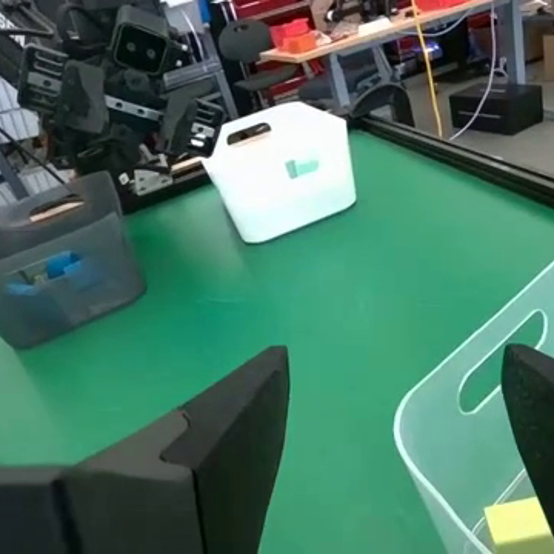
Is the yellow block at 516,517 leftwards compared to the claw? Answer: No.
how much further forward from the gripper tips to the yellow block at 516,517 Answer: About 0.047 m.
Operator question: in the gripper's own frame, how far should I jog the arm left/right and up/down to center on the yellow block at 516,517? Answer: 0.054 m right; 0.092 m down.
